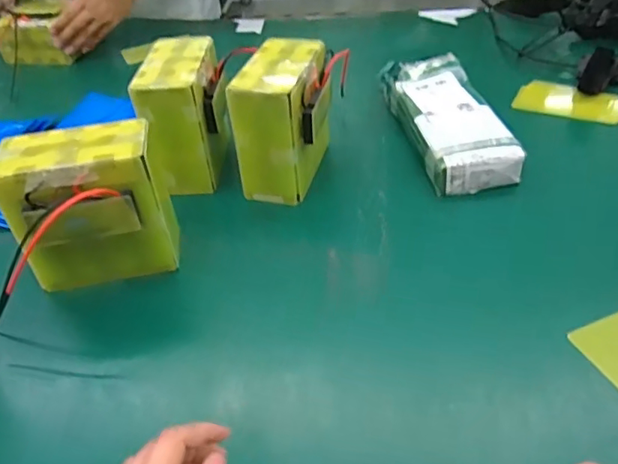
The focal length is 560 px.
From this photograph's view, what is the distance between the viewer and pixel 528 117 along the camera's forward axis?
2.551ft

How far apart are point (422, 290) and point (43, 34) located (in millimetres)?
875

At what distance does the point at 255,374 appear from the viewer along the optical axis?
0.490 m

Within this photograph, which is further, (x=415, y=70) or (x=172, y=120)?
(x=415, y=70)

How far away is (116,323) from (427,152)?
397 mm

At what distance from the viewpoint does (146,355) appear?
1.756ft

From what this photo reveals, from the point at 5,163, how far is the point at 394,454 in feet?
1.357

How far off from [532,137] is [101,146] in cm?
54.1

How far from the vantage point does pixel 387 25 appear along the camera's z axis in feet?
3.392

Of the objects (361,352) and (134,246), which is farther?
(134,246)

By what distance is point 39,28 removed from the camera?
3.339 ft

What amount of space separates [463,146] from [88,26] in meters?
0.727

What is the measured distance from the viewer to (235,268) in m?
0.597

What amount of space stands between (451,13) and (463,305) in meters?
0.738

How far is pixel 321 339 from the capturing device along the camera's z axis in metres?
0.515

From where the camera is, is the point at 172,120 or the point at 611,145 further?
the point at 611,145

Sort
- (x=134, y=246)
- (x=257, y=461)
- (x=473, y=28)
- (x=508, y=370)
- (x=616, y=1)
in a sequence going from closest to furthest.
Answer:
(x=257, y=461) < (x=508, y=370) < (x=134, y=246) < (x=616, y=1) < (x=473, y=28)

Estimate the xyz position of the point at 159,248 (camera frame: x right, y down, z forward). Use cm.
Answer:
(-15.1, 1.6, 56.5)

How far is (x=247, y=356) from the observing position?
0.510 m

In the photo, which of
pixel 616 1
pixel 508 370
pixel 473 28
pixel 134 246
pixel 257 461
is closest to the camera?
pixel 257 461

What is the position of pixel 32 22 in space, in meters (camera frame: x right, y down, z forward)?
(-0.498, -0.378, 1.008)

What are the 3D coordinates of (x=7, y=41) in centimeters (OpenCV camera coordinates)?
(-54.3, -34.3, 100.9)

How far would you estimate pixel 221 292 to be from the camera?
0.578 metres
